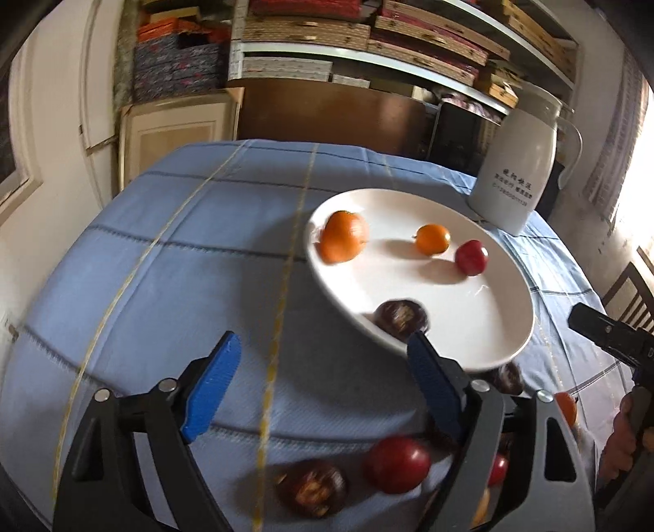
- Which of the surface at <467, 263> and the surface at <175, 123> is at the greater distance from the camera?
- The surface at <175, 123>.
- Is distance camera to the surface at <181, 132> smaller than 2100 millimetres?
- Yes.
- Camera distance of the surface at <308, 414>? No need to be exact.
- 145 millimetres.
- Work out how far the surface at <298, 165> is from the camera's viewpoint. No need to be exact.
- 433 millimetres.
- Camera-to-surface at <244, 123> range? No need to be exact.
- 938 millimetres.
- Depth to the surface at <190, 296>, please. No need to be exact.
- 197 millimetres.
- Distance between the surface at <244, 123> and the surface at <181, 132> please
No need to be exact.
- 296 millimetres.
